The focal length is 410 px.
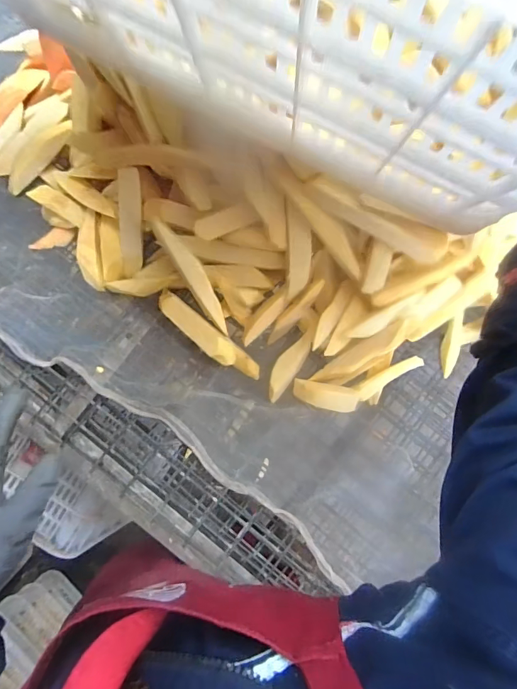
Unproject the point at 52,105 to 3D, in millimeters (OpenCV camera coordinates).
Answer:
(-294, -343, 643)

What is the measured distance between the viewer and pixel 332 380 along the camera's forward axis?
569mm

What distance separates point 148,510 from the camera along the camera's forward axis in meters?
0.575

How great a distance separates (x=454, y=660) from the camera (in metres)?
0.182

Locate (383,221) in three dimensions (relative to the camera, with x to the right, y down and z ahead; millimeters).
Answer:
(152, -146, 495)

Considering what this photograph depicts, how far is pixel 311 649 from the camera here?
0.223 meters

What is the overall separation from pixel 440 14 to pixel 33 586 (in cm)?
145.7

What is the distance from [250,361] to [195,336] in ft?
0.272

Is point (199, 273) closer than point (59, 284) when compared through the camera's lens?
Yes

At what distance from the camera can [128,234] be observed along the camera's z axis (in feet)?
1.944

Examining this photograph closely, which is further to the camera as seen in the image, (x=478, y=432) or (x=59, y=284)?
(x=59, y=284)

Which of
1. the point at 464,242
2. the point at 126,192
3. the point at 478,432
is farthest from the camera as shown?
the point at 126,192

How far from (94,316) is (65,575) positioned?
1028mm

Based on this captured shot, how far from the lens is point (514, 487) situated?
0.243m

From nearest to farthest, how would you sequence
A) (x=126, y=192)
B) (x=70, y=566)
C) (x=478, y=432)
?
(x=478, y=432)
(x=126, y=192)
(x=70, y=566)

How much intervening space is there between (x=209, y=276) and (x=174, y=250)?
0.056 meters

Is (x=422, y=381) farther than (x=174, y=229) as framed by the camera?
Yes

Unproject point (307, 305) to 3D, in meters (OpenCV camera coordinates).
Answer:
(0.069, -0.053, 0.569)

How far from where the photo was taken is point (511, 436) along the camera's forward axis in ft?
0.918

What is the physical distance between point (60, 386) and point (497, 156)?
24.06 inches

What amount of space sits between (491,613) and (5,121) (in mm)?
833

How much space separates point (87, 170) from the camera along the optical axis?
0.608 metres

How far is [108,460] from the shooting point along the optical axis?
2.022ft
